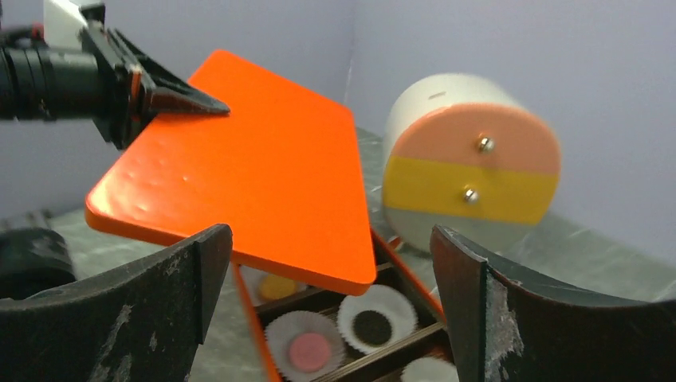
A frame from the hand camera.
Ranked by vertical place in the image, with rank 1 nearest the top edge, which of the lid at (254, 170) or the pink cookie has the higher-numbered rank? The pink cookie
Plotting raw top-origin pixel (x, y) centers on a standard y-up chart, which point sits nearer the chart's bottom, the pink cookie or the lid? The lid
